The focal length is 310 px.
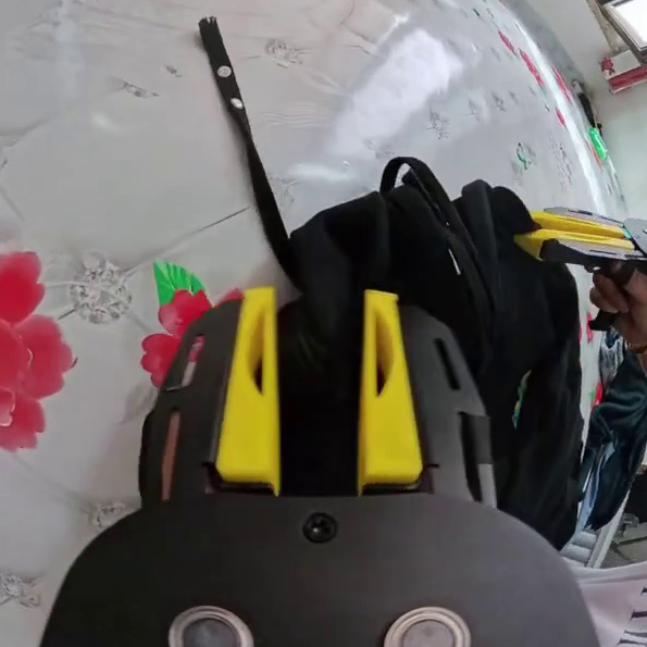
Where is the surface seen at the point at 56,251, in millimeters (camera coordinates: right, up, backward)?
(-127, 30, -109)

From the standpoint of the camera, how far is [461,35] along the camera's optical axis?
1.023 ft

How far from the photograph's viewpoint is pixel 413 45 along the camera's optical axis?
0.803 ft

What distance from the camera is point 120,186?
123mm

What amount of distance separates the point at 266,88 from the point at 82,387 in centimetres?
20.5

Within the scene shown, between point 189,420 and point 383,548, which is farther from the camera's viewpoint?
point 189,420

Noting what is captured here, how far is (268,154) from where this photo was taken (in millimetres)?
163

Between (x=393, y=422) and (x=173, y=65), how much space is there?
0.218 meters

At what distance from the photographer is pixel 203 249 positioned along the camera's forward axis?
0.479 ft

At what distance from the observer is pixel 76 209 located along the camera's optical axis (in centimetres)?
11.3

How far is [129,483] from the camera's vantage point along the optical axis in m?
0.124

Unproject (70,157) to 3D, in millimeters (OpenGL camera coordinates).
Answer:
(-130, 80, -109)

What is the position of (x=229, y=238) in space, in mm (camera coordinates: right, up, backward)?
(-50, 44, -153)

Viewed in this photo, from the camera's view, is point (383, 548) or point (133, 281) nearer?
point (383, 548)

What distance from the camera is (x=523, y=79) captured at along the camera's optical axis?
17.06 inches

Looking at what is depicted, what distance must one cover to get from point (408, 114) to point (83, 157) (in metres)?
0.254

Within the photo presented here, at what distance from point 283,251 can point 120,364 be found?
103 mm

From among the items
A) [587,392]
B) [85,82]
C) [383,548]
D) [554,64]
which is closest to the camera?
[383,548]

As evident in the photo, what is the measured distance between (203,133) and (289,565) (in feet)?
0.621

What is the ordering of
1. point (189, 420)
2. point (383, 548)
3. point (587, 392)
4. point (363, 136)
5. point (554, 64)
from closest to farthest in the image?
point (383, 548) → point (189, 420) → point (363, 136) → point (587, 392) → point (554, 64)

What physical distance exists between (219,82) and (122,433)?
0.673 feet

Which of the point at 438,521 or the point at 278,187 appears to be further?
the point at 278,187

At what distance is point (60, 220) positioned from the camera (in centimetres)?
10.9
